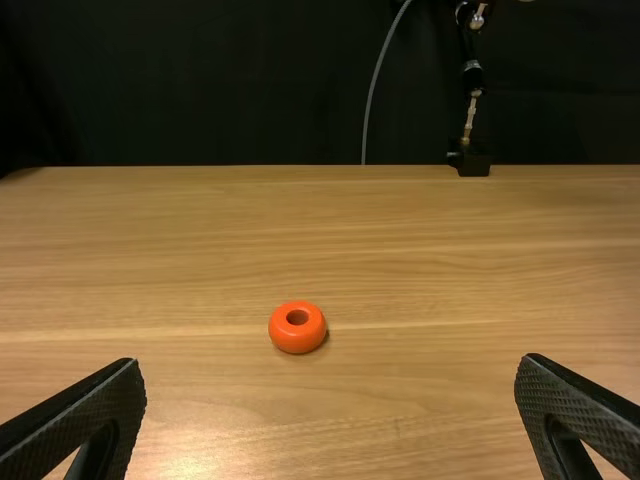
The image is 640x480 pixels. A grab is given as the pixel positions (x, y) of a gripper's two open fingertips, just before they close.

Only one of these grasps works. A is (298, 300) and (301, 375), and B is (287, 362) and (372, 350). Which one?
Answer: A

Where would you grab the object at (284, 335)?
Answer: [[255, 335], [338, 332]]

